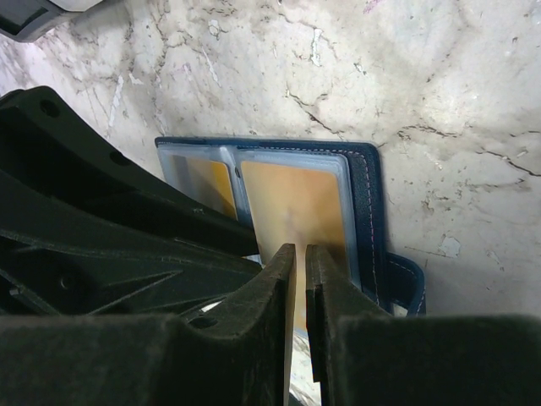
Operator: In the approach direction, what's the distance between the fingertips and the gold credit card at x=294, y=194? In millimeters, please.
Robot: 18
